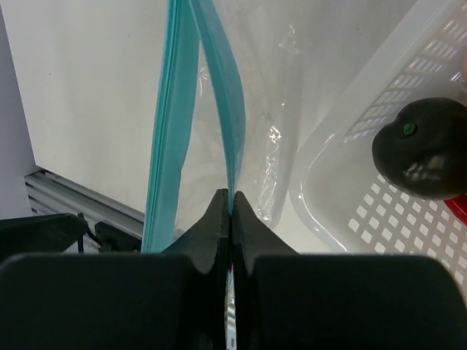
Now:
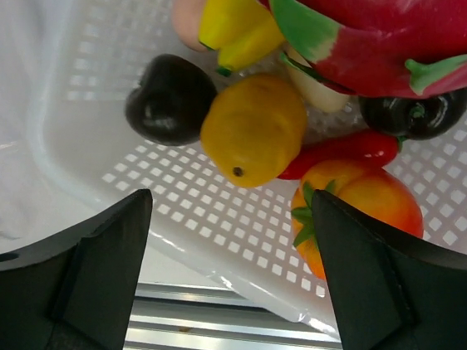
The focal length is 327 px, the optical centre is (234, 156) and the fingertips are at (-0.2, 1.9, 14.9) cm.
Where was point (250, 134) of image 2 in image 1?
out of view
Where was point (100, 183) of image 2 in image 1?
[348, 232]
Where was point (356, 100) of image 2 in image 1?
out of view
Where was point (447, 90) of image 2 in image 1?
out of view
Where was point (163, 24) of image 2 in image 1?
[448, 60]
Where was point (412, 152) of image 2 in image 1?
out of view
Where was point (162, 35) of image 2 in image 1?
[440, 71]
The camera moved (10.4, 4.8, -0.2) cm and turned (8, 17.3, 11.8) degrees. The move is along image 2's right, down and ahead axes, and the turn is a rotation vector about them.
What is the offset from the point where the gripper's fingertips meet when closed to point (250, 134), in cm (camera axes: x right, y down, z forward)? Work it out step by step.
In image 1: out of view, so can't triangulate
Depth ≈ 18.3 cm
Right of the camera = (x − centre x) × depth ÷ focal length = (250 − 234) × 18.3 ÷ 327 = 0.9 cm
Down from the camera = (y − centre y) × depth ÷ focal length = (134 − 156) × 18.3 ÷ 327 = -1.2 cm
From the fingertips = (right, down, depth) − fingertips = (0.9, -1.2, 18.3) − (-0.2, 1.9, 14.9) = (1.1, -3.1, 3.4) cm
If I closed now, would that point be between the fingertips? no
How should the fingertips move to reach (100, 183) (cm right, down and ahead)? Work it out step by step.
In image 1: (348, 232)
Lens distortion: small
Corrected for the turn = (348, 232) rotated by (-8, -17.3, -11.8) degrees = (265, 261)
Disparity in x = 265 − 100 = 165 px
Pixels from centre = 265 − 234 = 31 px
Depth = (focal length × move right − pixels from centre × move ahead) ÷ disparity = (327 × 10.4 − 31 × (-0.2)) ÷ 165 = (3400.8 − (-6.2)) ÷ 165 = 3407 ÷ 165 = 20.6 cm
Right of the camera = (x − centre x) × depth ÷ focal length = (100 − 234) × 20.6 ÷ 327 = -8.4 cm
Down from the camera = (y − centre y) × depth ÷ focal length = (183 − 156) × 20.6 ÷ 327 = 1.7 cm
From the fingertips = (right, down, depth) − fingertips = (-8.4, 1.7, 20.6) − (-0.2, 1.9, 14.9) = (-8.2, -0.2, 5.7) cm
If I closed now, would that point be between the fingertips? no
